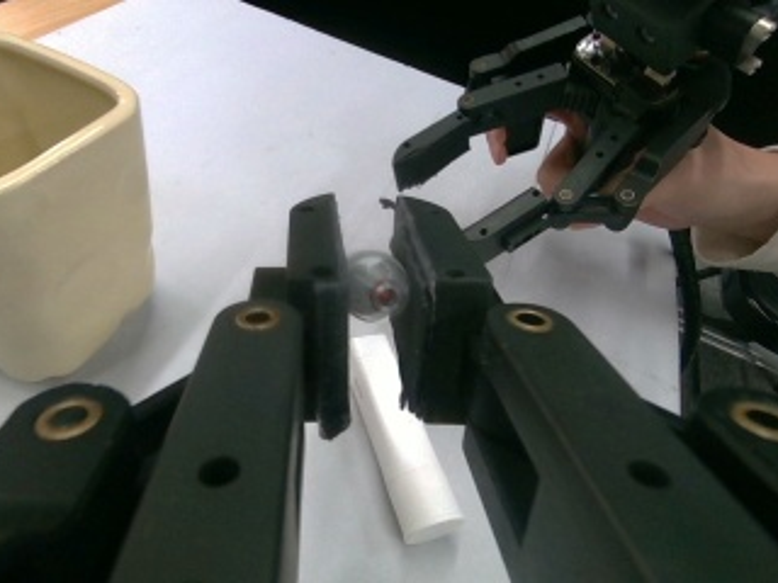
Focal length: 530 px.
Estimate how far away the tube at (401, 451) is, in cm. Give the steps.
Actual size: about 9.0 cm
Edge pixels: (353, 337), (437, 537)
Apparent size = sqrt((437 - 353)^2 + (537 - 337)^2) = 217 px
Distance from the camera = focal length * actual size / apparent size = 530 * 9.0 / 217 = 22.0 cm
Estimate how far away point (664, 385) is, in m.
0.291
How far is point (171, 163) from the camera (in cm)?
33.6
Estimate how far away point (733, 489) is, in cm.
5.8
